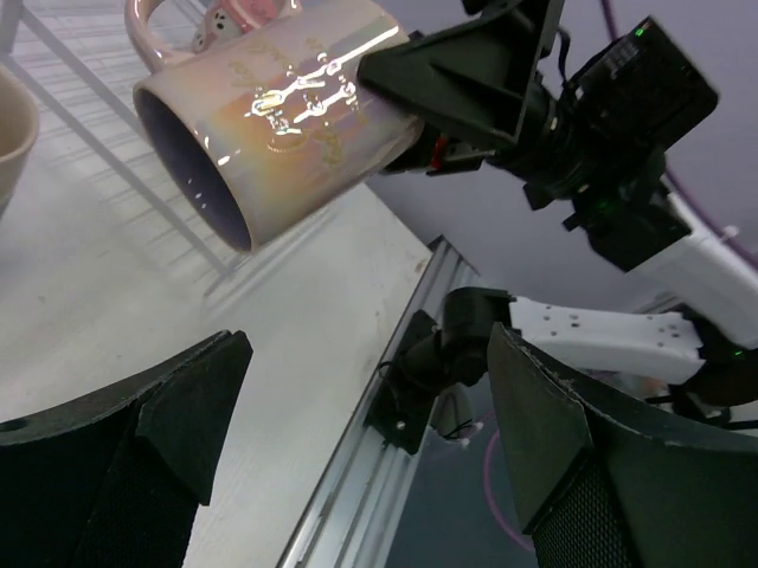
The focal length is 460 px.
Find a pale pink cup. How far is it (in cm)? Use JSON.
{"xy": [264, 127], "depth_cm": 18.3}
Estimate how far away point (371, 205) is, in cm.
71.2
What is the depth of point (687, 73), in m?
0.262
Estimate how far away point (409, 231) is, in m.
0.749
